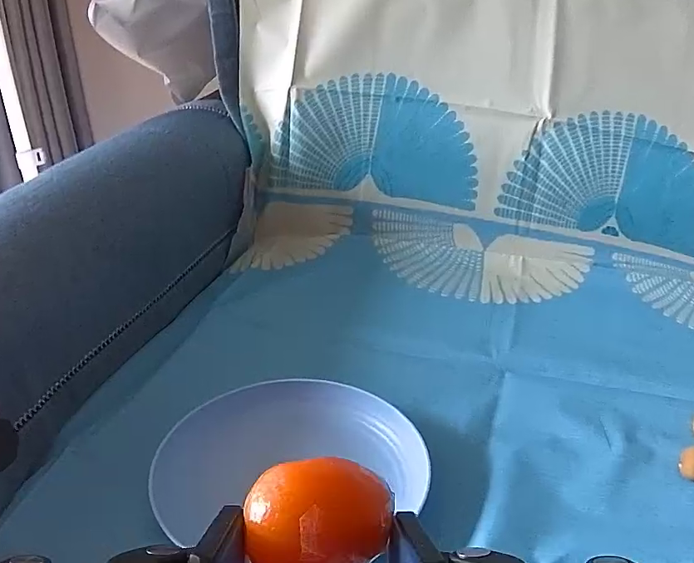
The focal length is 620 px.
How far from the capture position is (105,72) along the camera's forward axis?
1.074 metres

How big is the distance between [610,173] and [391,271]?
0.937 ft

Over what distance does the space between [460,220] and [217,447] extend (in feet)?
1.416

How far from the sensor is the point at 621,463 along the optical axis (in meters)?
0.428

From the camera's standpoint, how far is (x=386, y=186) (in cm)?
76.0

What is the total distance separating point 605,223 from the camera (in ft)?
2.286

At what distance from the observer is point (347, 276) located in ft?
2.263

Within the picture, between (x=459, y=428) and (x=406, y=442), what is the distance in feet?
0.205

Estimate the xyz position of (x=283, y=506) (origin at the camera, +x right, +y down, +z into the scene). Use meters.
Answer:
(-0.013, 0.046, 0.122)

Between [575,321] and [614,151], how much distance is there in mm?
224

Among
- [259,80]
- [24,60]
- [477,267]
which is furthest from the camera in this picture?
[24,60]

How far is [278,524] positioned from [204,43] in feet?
2.688

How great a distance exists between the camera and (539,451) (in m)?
0.446

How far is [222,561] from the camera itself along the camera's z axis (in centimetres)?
9.9

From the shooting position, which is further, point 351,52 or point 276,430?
point 351,52

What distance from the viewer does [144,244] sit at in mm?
593

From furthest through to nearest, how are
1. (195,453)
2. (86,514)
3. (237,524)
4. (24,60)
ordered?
(24,60), (195,453), (86,514), (237,524)

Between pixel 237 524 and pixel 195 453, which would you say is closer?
pixel 237 524

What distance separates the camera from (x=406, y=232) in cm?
75.1

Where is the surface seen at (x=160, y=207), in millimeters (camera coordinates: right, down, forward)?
(-192, -81, 628)

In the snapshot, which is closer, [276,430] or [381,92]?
[276,430]

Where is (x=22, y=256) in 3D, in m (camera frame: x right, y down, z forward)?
(-0.269, -0.029, 0.470)

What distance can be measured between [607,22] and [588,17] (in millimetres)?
22
